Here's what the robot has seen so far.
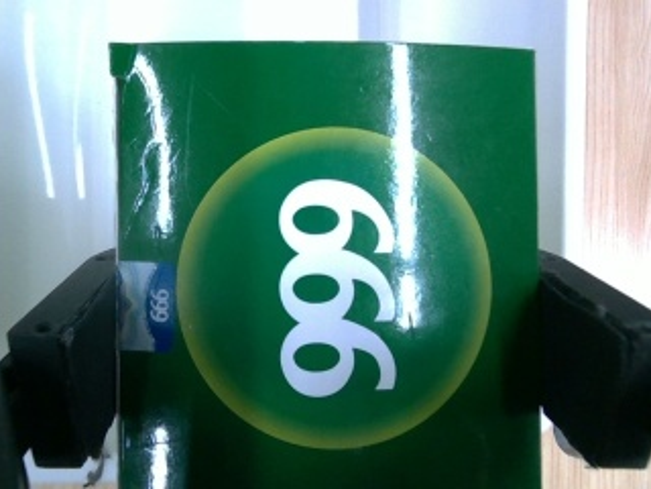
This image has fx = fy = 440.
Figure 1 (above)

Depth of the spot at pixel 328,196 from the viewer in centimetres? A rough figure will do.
8
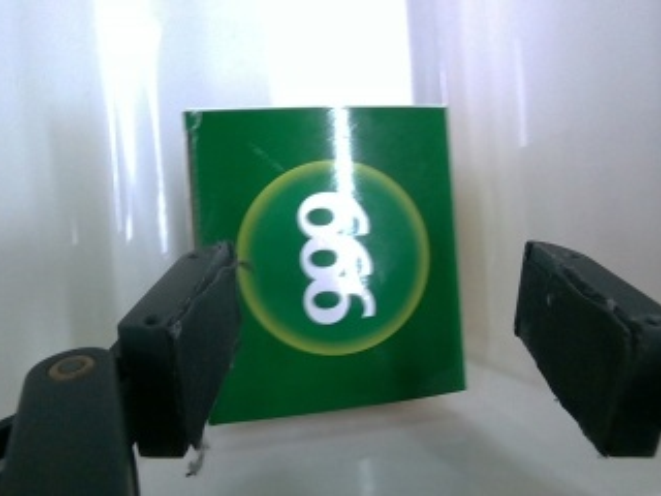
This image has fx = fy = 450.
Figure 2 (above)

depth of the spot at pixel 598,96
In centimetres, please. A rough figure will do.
23
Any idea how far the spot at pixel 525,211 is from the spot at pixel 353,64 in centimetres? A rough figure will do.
11
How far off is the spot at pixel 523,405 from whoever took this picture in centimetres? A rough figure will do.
22
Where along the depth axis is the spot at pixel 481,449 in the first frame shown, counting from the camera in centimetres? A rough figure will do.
8
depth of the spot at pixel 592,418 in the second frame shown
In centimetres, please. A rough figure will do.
8
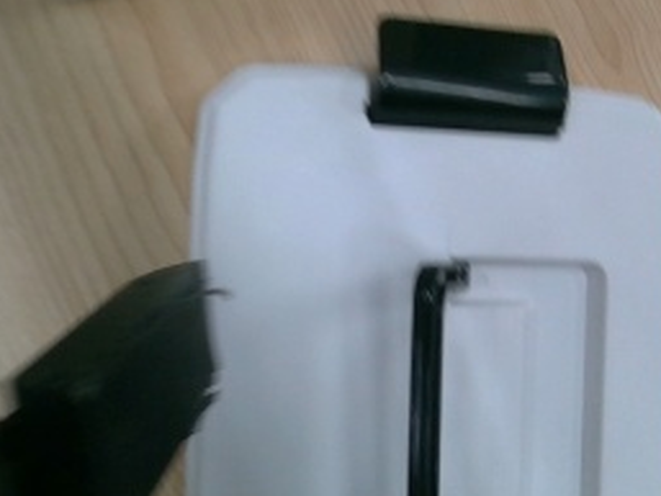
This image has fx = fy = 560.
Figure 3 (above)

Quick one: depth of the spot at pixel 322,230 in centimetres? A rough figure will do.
19
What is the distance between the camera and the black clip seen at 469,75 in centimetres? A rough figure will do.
18
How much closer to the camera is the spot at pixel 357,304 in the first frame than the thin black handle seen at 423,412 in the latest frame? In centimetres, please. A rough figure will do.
10
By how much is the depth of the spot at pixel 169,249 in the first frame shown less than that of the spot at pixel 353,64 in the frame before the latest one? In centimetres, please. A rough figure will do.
13
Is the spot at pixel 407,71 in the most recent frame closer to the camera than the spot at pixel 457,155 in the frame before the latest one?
yep
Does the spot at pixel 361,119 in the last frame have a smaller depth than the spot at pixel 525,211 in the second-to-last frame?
yep
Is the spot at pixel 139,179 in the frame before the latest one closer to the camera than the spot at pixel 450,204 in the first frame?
nope
